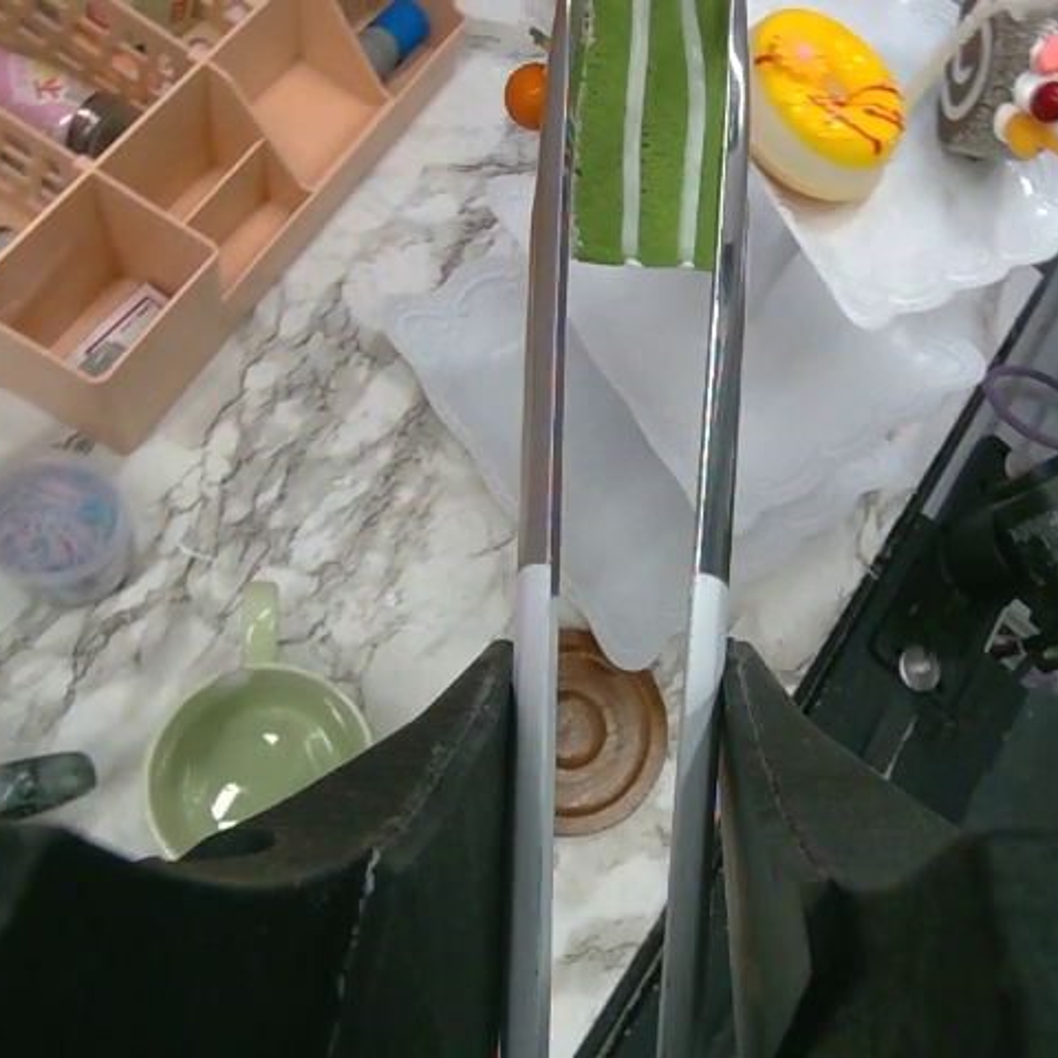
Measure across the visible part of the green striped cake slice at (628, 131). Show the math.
True size ≈ 2.1 cm
Edge pixels: (575, 129), (720, 135)
Size in the image = √((720 − 575)² + (135 − 129)²) = 145 px
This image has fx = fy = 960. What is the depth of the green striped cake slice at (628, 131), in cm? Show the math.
Distance = focal length × true size / size in the image = 960 × 2.1 / 145 = 13.9 cm
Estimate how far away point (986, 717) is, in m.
0.62
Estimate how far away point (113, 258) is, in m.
0.47
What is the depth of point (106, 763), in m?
0.43
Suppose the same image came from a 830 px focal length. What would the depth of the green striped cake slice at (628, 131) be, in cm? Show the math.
Distance = focal length × true size / size in the image = 830 × 2.1 / 145 = 12.0 cm
